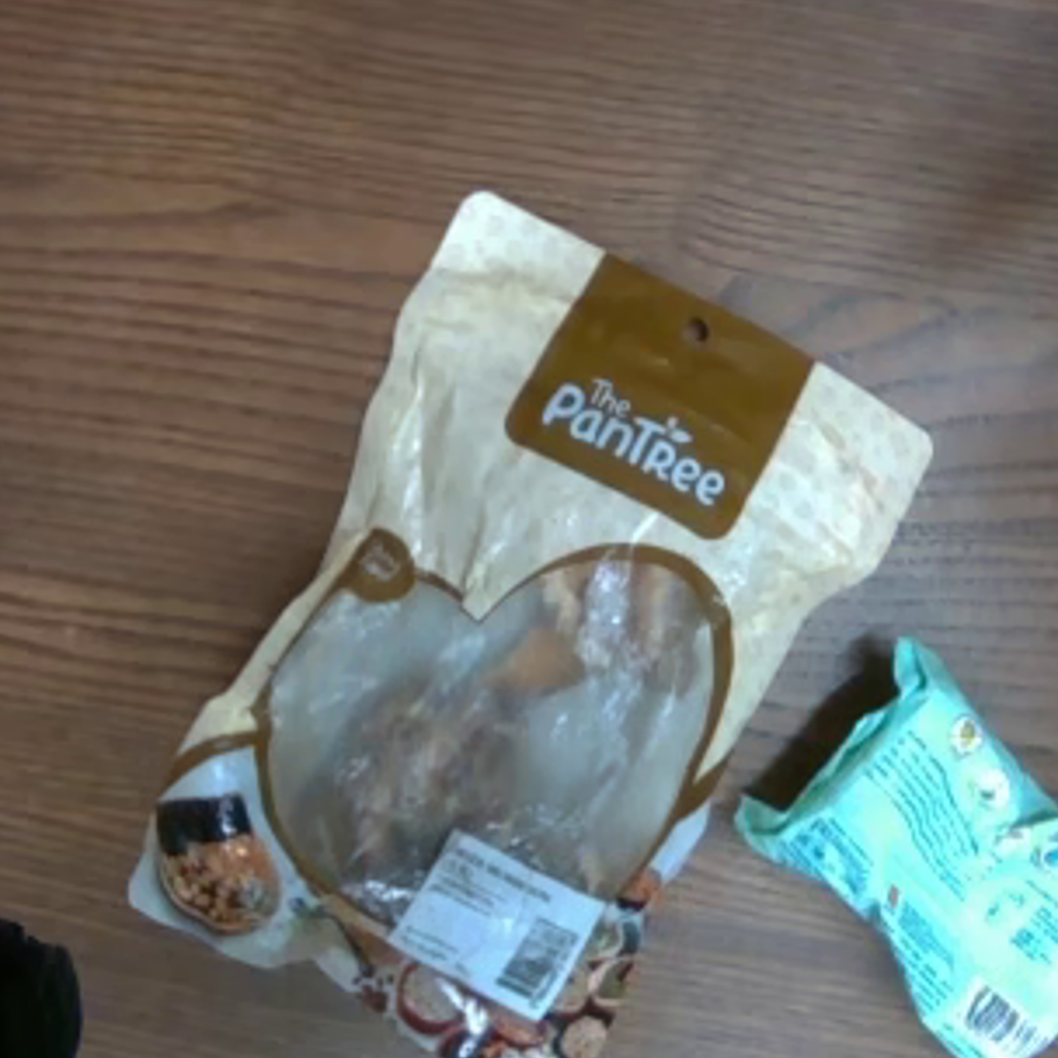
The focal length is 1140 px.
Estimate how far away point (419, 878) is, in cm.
30.5
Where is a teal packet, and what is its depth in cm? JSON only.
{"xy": [1021, 917], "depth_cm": 31.0}
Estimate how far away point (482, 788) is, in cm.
31.0
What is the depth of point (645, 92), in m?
0.34
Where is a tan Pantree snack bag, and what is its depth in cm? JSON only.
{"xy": [635, 482], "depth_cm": 30.5}
